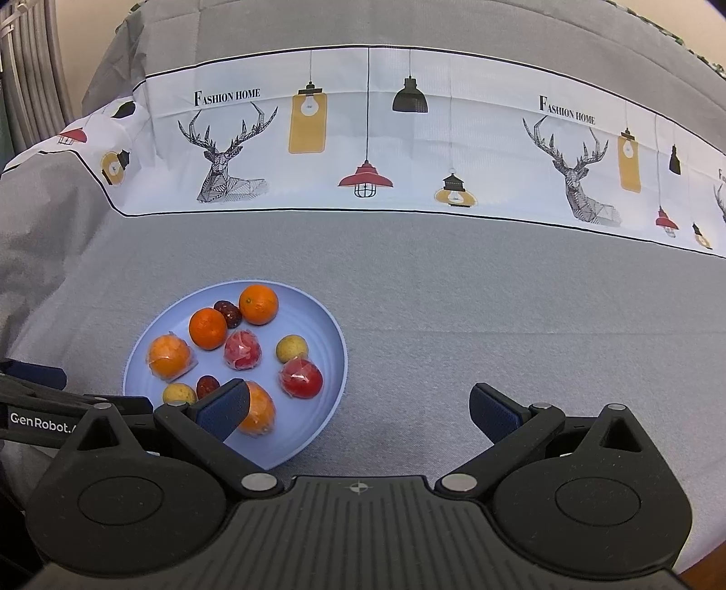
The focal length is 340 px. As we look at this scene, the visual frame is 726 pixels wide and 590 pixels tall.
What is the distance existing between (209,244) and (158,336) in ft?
0.55

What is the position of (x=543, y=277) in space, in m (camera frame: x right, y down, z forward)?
(0.221, -0.031, 0.368)

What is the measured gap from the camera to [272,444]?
0.762 ft

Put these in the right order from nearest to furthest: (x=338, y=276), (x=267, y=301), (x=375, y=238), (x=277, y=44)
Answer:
(x=267, y=301), (x=338, y=276), (x=375, y=238), (x=277, y=44)

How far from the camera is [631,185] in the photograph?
479 millimetres

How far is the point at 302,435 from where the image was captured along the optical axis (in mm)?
236

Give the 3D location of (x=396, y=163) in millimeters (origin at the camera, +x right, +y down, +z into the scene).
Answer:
(58, -222, 505)

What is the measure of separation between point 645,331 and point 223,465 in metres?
0.44

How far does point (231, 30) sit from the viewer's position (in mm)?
431

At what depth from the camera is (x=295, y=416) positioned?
0.814 feet

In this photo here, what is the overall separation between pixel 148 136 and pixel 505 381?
70.7 centimetres

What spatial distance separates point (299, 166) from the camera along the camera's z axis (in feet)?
1.68

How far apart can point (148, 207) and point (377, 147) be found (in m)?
0.40

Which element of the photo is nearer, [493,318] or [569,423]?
[569,423]

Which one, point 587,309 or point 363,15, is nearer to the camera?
point 587,309

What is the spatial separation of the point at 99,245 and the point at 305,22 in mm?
507

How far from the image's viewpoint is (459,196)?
486 mm

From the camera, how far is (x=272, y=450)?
228 millimetres

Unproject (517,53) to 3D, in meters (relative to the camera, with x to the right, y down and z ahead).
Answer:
(0.277, -0.439, 0.429)

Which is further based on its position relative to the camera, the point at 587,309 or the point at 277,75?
the point at 277,75

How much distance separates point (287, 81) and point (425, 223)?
35.0 cm

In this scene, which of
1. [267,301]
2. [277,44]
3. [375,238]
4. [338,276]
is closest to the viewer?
[267,301]

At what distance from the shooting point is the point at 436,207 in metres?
0.47
